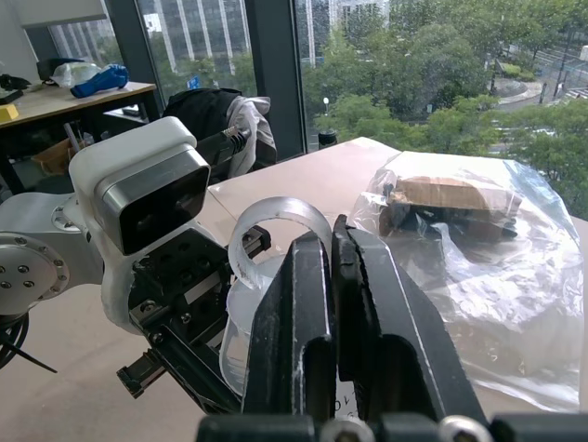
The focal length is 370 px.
> Give the depth of the spot at (x=206, y=377) relative to the camera. Use mm. Just the number.
147
> From this vantage point, how far off is the bag at (x=471, y=268) (mm)? Just the number.
369
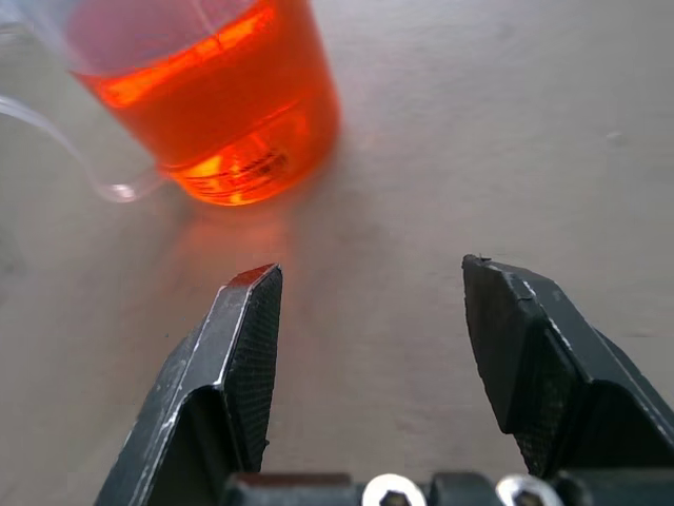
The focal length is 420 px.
> Give the depth of the spot at (x=368, y=156) relative to the camera. Use mm. Just the number.
180
> From this vantage point, how far off is the spot at (x=384, y=370) (mm)? Just the number.
124
